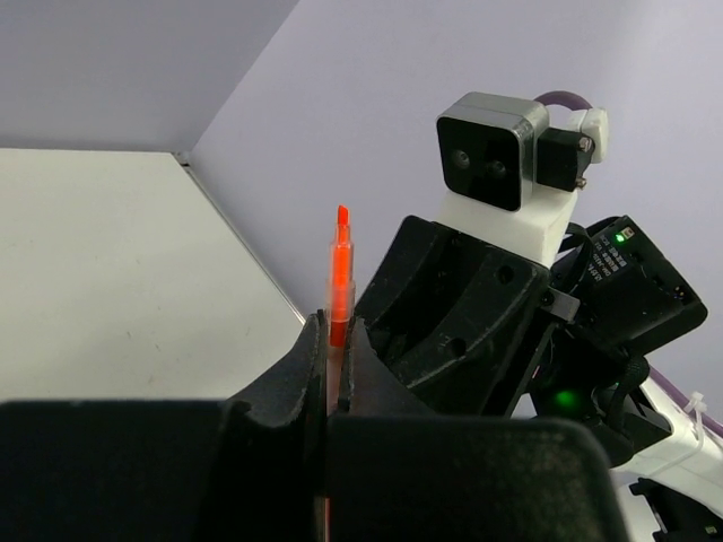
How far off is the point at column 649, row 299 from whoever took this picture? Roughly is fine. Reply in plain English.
Depth: 23 cm.
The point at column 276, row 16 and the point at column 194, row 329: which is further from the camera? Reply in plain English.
The point at column 276, row 16, it's more distant.
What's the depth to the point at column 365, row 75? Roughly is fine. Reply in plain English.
The depth is 70 cm.
